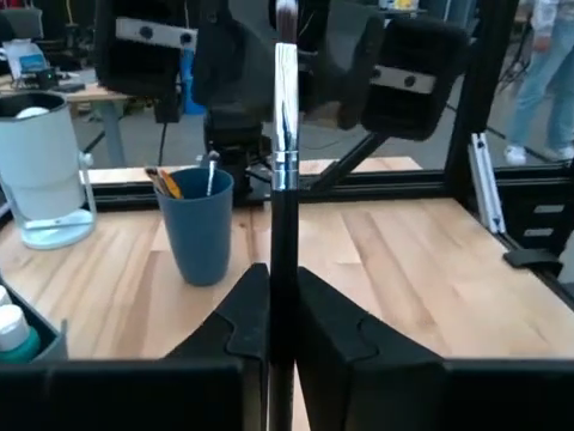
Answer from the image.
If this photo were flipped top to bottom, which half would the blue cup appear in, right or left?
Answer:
Left.
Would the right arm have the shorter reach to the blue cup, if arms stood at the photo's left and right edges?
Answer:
No.
